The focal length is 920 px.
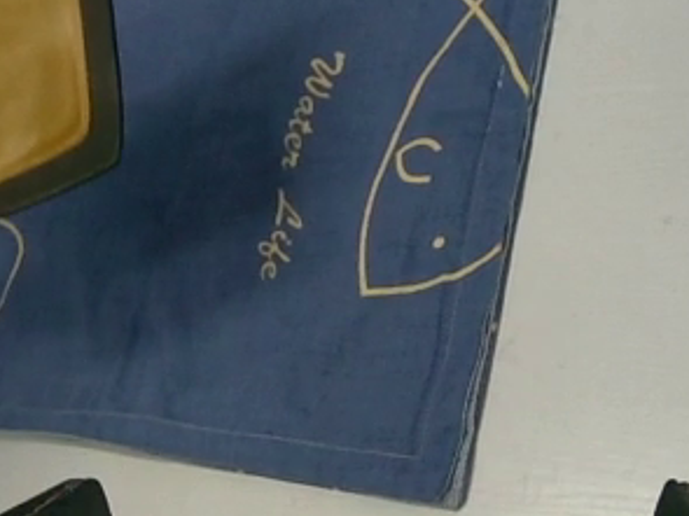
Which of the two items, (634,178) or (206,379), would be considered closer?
(634,178)

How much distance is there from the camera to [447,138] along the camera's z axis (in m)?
0.513

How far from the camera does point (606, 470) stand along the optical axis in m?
0.384

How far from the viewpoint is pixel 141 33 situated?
756 millimetres

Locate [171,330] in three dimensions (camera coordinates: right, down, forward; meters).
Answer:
(-0.109, 0.047, 0.587)

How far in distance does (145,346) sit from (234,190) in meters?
0.116

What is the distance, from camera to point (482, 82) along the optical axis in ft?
1.696

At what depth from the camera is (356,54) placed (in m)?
0.590

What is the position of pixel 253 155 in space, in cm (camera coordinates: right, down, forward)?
(-5.8, -6.5, 60.9)

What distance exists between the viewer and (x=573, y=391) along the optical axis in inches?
16.14

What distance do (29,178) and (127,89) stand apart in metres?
0.254

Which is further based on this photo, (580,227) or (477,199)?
(477,199)

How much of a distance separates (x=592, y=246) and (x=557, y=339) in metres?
0.048

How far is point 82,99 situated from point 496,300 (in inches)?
9.43

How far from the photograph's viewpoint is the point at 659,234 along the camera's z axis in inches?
16.46

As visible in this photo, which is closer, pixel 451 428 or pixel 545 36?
pixel 451 428

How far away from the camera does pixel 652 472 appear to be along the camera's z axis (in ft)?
1.221
